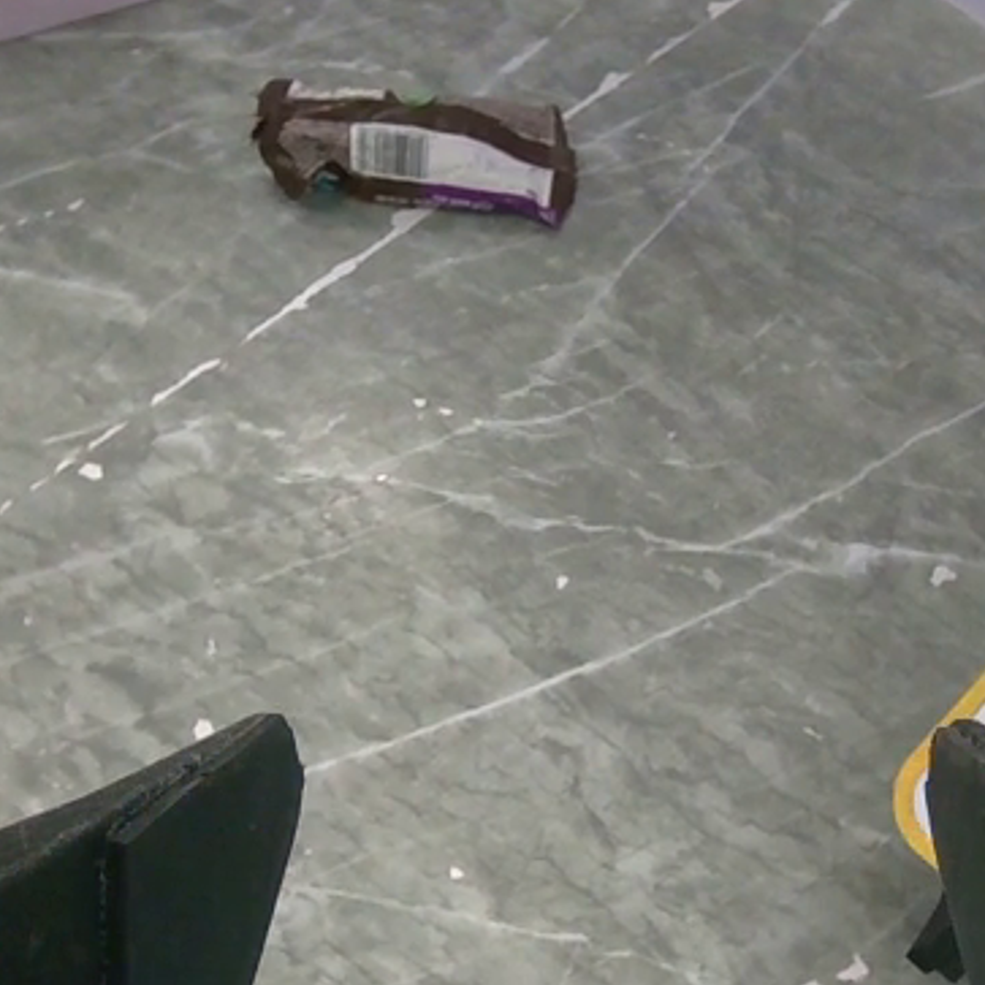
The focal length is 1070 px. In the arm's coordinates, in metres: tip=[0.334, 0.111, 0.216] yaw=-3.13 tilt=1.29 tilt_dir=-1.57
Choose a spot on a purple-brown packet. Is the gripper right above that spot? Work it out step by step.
Purple-brown packet: at (489, 156)
Where the gripper would land: (597, 922)
Gap right in the image ≈ -0.054 m
Gap up in the image ≈ 0.300 m
Image right, in the arm's axes = (cos(yaw), sin(yaw)) = (cos(-3.13), sin(-3.13)) = (-1.000, -0.012)
Image up, in the arm's axes = (-sin(yaw), cos(yaw)) = (0.012, -1.000)
Move = gap right × image right + gap up × image up = -0.054 × (-1.000, -0.012) + 0.300 × (0.012, -1.000) = (0.058, -0.299) m
New position = tip + move = (0.334, 0.111) + (0.058, -0.299) = (0.392, -0.188) m
Distance to move = √(0.058² + (-0.299)²) = 0.305 m
Lined up (within 0.02 m)? 0.305 ≥ 0.02, so no
